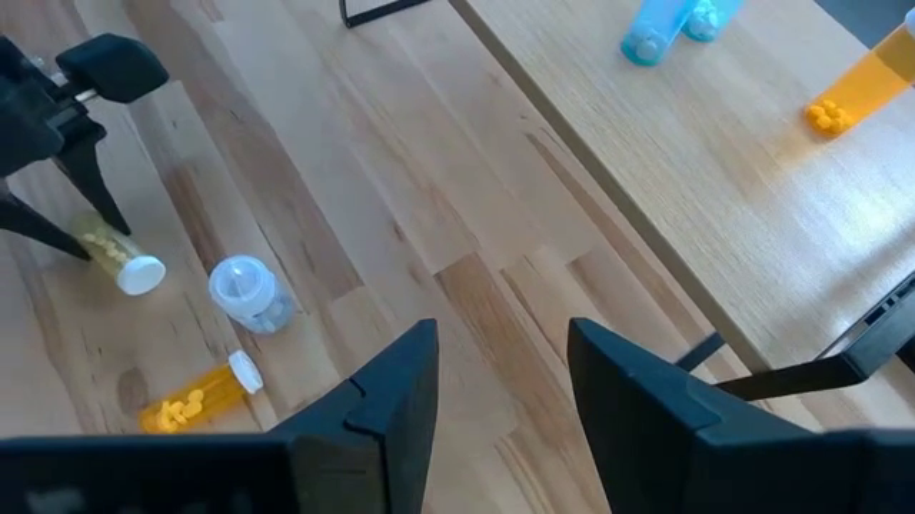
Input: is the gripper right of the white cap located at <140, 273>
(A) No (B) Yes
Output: B
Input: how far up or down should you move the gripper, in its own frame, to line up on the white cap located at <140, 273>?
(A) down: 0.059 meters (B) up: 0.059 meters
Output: A
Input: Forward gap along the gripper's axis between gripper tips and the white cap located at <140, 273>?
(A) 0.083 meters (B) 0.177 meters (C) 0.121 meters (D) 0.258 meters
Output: B
